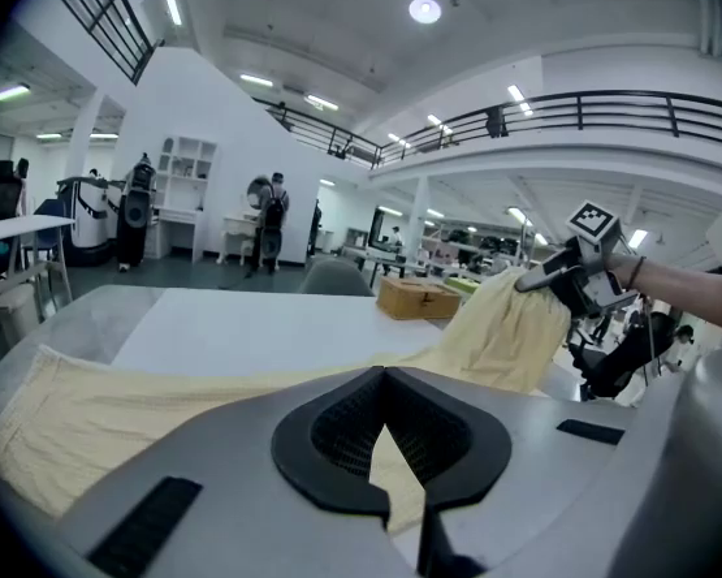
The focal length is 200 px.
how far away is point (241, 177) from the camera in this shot roughly 284.1 cm
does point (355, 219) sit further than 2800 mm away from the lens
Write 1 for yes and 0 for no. 1
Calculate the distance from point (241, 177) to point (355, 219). roughly 428.4 cm
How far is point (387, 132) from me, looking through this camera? roughly 657.5 cm
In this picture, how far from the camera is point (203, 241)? roughly 289.1 cm
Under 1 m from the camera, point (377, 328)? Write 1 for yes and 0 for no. 1
